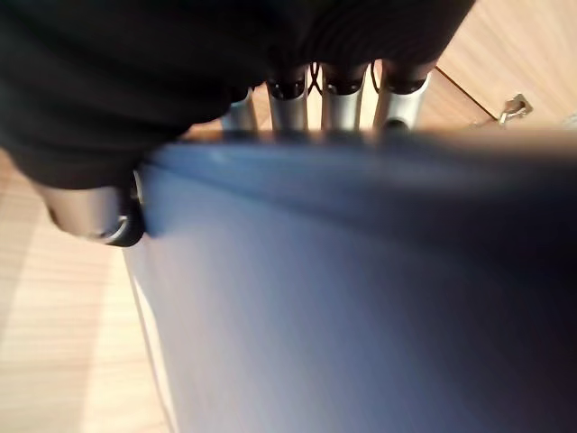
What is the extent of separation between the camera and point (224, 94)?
0.062m

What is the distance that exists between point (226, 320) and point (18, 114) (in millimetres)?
69

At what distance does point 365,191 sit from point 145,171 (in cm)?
7.1

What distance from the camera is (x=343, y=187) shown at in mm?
49

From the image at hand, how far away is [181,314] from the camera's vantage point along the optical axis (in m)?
0.109

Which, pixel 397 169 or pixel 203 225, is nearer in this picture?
pixel 397 169

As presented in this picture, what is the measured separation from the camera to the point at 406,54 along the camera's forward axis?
0.067 m

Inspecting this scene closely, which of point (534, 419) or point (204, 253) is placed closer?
point (534, 419)

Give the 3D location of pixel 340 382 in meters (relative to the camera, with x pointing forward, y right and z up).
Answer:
(0.062, 0.014, -0.033)

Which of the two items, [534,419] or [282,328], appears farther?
[282,328]

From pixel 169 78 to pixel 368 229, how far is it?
47mm

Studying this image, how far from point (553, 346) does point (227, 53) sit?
0.221 ft

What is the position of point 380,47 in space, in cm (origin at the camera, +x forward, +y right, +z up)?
(6.3, 2.3, 4.0)

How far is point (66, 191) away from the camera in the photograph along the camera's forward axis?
78 mm

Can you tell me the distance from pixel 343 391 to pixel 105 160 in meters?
0.079

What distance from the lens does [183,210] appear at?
83 mm

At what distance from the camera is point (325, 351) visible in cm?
6.3

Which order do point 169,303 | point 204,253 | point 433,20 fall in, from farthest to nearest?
1. point 169,303
2. point 204,253
3. point 433,20

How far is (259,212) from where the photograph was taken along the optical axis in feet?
0.206

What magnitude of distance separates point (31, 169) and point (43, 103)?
23 mm

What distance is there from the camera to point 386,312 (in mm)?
50

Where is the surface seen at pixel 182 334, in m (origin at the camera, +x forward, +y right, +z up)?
(0.115, -0.037, -0.042)

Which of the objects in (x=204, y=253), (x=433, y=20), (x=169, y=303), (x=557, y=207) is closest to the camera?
(x=557, y=207)
